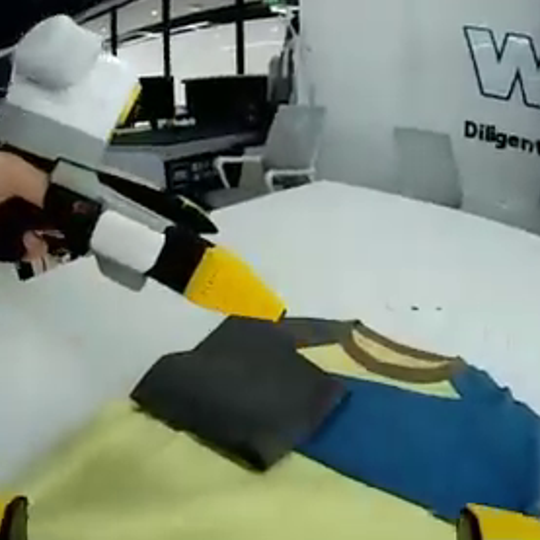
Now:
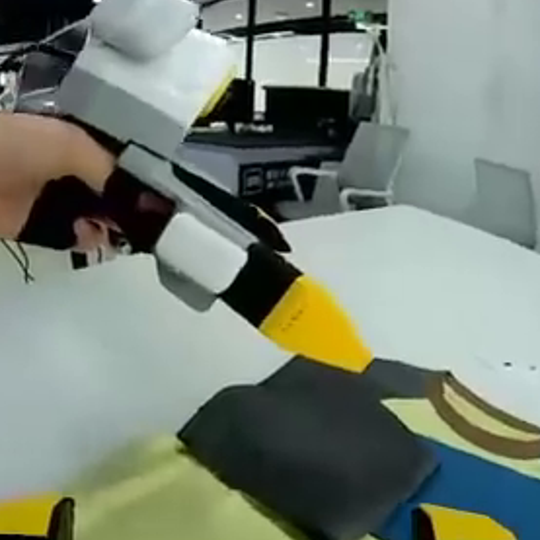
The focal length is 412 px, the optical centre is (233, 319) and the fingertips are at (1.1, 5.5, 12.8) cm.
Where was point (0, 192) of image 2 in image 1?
out of view
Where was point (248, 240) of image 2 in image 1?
[165, 224]
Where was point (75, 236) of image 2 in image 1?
[25, 248]
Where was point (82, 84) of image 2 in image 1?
[13, 117]
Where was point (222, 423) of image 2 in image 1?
[164, 383]
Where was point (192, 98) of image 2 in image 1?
[107, 114]
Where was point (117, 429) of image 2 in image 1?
[80, 402]
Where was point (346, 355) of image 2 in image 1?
[261, 308]
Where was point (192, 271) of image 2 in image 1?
[123, 258]
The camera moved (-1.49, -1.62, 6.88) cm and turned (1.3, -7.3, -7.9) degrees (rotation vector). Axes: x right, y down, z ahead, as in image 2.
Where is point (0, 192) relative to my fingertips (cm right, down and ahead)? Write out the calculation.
Match in image 1: out of view, so can't triangulate
Depth by eye ≈ 15.5 cm
Right of the camera ≈ -10.3 cm
Down from the camera ≈ -5.7 cm
Offset = (right, down, depth) − fingertips = (-10.3, -5.7, 15.5) − (1.1, 5.5, 12.8) = (-11.4, -11.2, 2.7) cm
Between the fingers? no
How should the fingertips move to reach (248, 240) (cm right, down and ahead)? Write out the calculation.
Match in image 1: (165, 224)
Lens distortion: too large to triangulate
Depth by eye ≈ 17.0 cm
Right of the camera = (x − centre x) × depth / focal length = (248 − 233) × 17.0 / 412 = 0.6 cm
Down from the camera = (y − centre y) × depth / focal length = (240 − 319) × 17.0 / 412 = -3.3 cm
Offset = (right, down, depth) − fingertips = (0.6, -3.3, 17.0) − (1.1, 5.5, 12.8) = (-0.5, -8.8, 4.2) cm
Between the fingers? no
